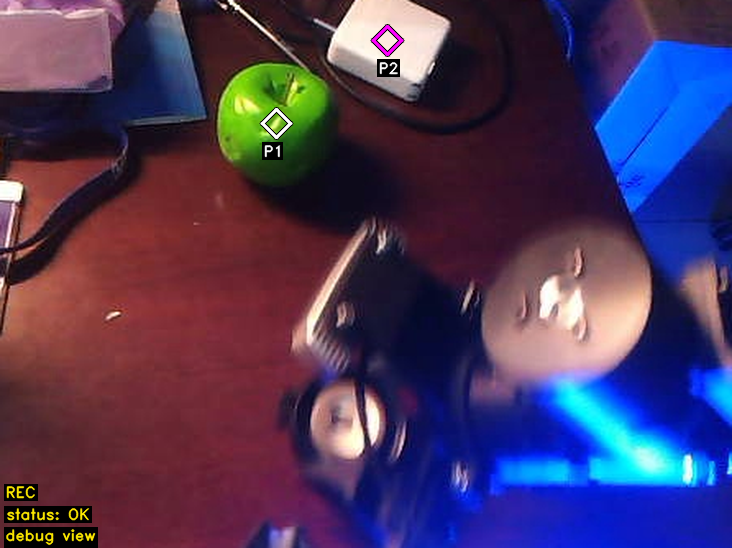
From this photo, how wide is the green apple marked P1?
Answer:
~0.076 m
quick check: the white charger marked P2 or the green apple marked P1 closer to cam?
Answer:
the green apple
